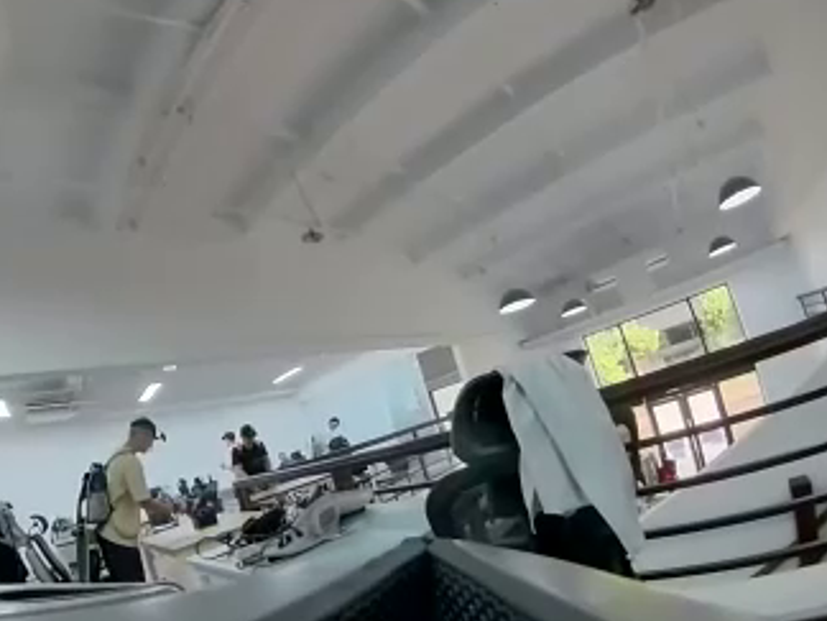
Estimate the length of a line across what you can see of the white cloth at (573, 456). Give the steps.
Actual size ≈ 17.6 cm
Endpoints: (520, 468), (620, 447)
Size in the image = √((620 − 520)² + (468 − 447)²) = 102 px
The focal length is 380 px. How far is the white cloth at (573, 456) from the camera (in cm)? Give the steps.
Distance = focal length × actual size / size in the image = 380 × 17.6 / 102 = 65.6 cm
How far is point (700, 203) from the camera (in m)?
5.451
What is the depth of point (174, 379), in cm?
561.2
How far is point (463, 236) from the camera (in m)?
5.790
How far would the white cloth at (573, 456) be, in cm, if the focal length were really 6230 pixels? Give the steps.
Distance = focal length × actual size / size in the image = 6230 × 17.6 / 102 = 1075.0 cm
